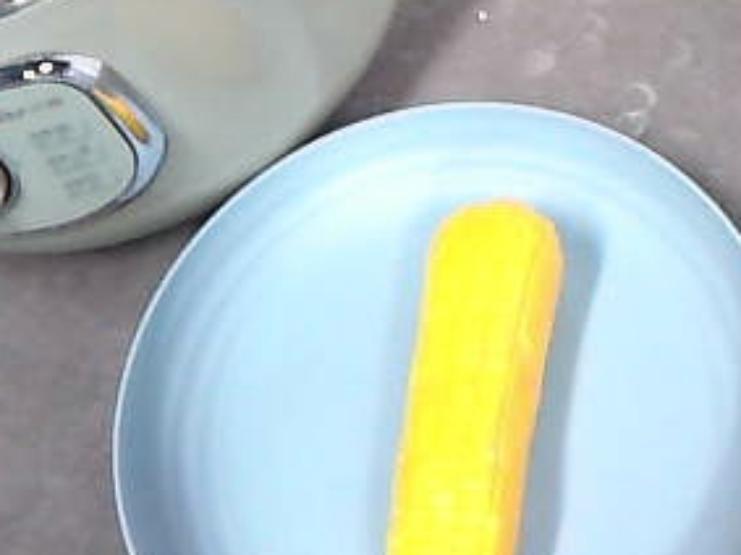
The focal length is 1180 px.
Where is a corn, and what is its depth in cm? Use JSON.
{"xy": [493, 257], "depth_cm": 34.8}
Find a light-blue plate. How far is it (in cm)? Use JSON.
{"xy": [260, 399], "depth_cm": 37.8}
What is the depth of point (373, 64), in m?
0.460
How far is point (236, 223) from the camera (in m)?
0.402
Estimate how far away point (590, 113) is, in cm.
41.9
